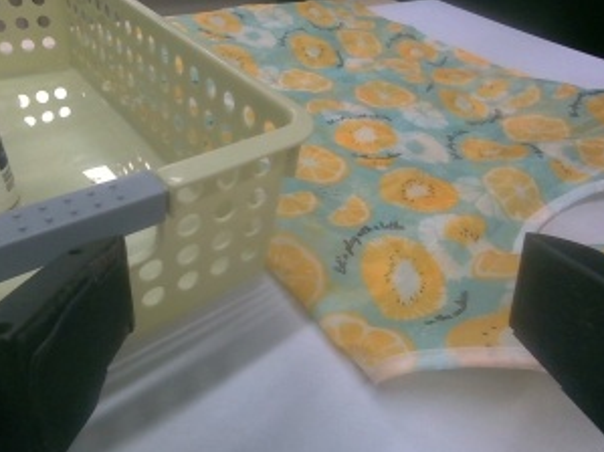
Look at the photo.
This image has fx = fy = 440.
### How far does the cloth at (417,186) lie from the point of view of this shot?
27.0 cm.

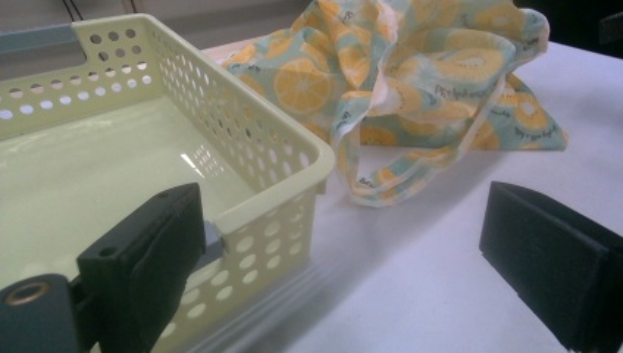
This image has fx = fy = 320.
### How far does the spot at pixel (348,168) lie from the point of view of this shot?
22.1 cm.

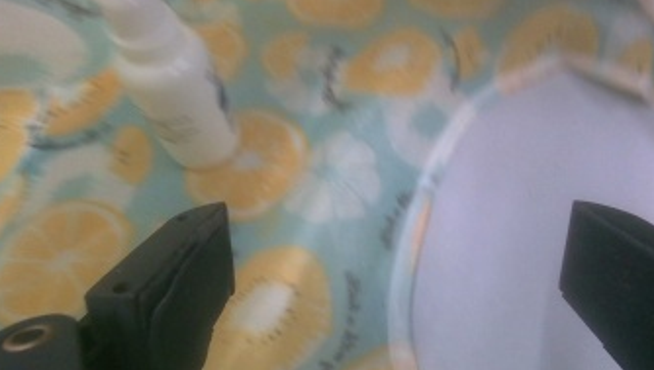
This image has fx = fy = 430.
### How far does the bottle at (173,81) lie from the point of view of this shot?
14.2 cm.

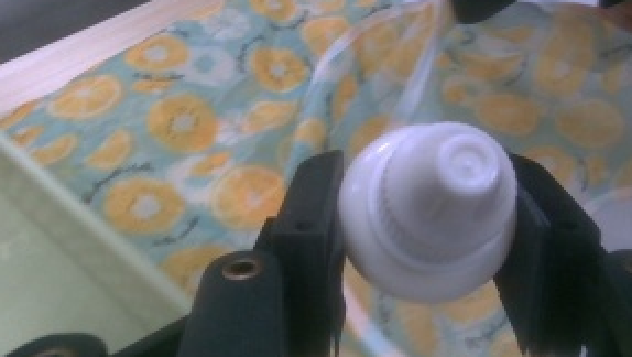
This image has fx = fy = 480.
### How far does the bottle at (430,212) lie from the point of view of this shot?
7.0 cm.

